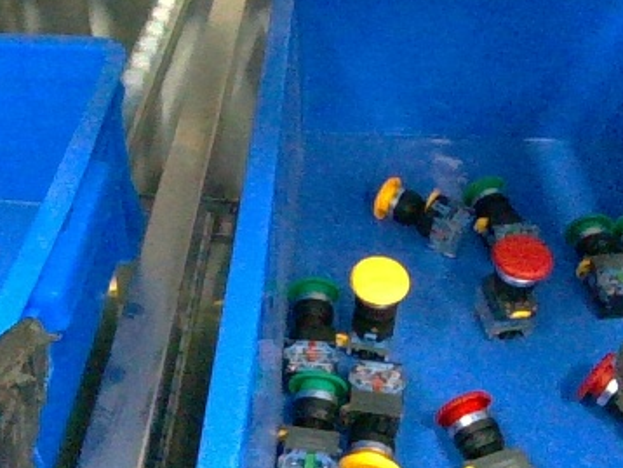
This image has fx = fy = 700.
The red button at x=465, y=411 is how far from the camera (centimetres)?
Along the camera's viewing axis, the red button at x=465, y=411 is 44.0 centimeters out.
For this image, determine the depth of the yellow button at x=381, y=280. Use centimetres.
The camera depth at the yellow button at x=381, y=280 is 45.4 centimeters.
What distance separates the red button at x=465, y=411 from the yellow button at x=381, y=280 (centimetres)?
The distance of the red button at x=465, y=411 from the yellow button at x=381, y=280 is about 9.6 centimeters.
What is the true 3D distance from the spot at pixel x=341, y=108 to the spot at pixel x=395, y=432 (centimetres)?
The distance from the spot at pixel x=341, y=108 to the spot at pixel x=395, y=432 is 35.1 centimeters.
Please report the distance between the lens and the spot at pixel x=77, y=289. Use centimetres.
From the viewpoint of this photo, the spot at pixel x=77, y=289 is 35.3 centimeters away.
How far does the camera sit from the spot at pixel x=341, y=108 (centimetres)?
Relative to the camera, the spot at pixel x=341, y=108 sits at a depth of 68.0 centimeters.
